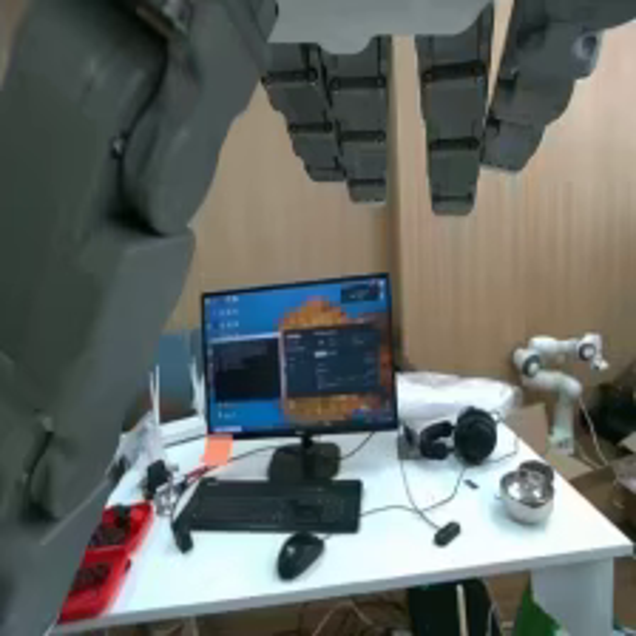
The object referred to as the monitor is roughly 0.53 m long.
